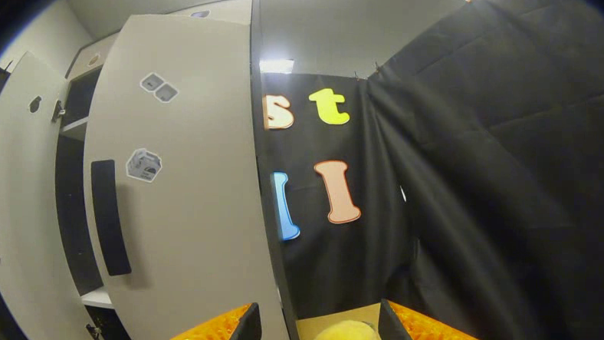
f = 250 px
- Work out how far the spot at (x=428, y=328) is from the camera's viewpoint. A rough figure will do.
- Approximately 8 cm.
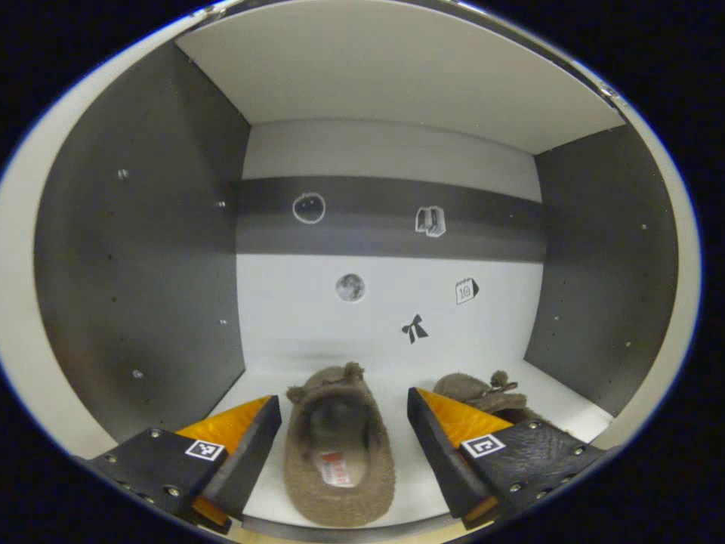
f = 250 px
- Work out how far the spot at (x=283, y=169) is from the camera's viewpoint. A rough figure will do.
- Approximately 31 cm.
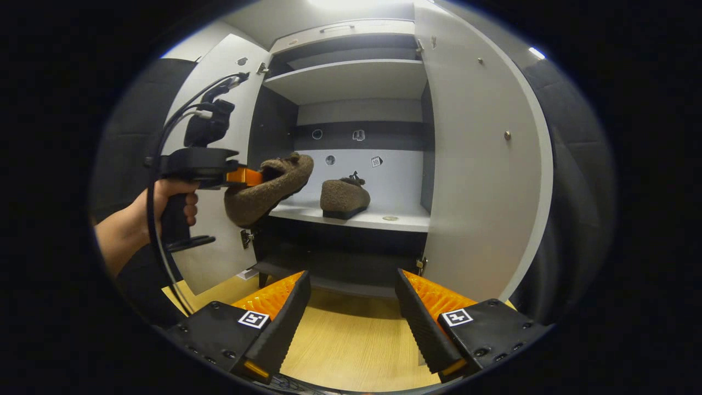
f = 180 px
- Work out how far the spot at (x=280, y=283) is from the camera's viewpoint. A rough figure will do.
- Approximately 12 cm.
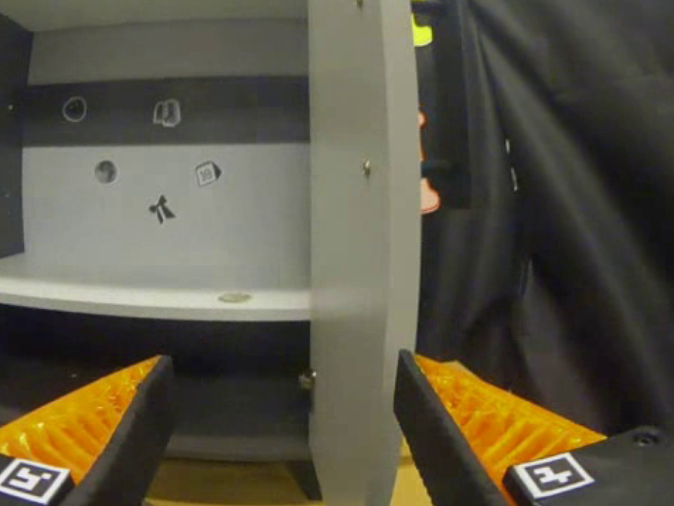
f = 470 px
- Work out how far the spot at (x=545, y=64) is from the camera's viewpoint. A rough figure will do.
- Approximately 101 cm.
